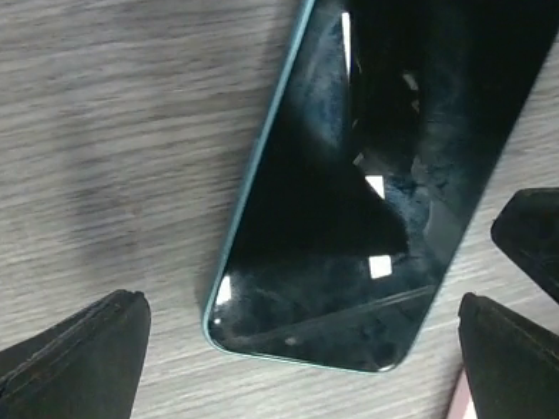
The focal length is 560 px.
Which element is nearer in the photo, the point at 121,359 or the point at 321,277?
the point at 121,359

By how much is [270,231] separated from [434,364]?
0.086 metres

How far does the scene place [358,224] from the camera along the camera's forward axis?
163mm

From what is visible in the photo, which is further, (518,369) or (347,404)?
(347,404)

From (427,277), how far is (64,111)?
114mm

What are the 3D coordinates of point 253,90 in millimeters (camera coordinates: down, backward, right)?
(-31, -149, -7)

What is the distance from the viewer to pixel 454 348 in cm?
19.6

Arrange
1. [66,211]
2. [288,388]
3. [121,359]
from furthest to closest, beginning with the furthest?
[288,388], [66,211], [121,359]

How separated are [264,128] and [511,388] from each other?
0.087 meters

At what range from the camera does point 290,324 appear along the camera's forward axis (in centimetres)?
17.0

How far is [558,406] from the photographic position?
8.6cm

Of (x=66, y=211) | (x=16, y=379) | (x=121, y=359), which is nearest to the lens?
(x=16, y=379)

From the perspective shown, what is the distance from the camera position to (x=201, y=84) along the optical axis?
14.6 centimetres

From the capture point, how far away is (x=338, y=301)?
17.1 cm

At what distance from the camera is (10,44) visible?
5.31 inches

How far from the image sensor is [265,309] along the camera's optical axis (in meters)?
0.167

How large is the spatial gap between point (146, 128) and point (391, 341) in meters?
0.101

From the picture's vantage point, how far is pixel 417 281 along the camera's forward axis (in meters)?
0.174

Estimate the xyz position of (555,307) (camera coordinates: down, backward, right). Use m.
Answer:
(0.036, -0.198, 0.102)

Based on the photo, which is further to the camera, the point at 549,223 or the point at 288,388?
the point at 288,388

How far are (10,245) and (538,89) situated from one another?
0.156 m

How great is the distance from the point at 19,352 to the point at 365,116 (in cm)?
10.0

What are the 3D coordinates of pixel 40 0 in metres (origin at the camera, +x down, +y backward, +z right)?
(-0.047, -0.133, -0.054)
